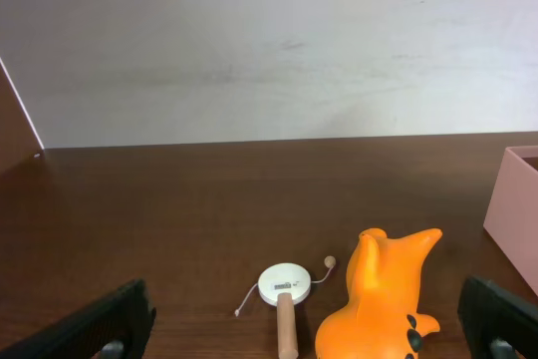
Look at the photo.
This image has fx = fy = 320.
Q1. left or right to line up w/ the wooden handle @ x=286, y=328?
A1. Easy: left.

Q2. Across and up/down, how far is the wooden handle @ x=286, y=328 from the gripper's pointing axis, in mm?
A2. It's 17 mm left and 148 mm down.

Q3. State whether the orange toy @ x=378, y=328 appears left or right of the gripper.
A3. Right, judging by the image.

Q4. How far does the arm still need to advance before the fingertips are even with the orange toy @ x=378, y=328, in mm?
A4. 73 mm in the pointing direction.

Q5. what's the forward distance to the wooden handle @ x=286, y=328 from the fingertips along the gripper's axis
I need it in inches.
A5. Approx. 4.3 in.

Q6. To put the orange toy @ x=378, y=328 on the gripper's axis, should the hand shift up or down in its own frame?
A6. The gripper should go down.

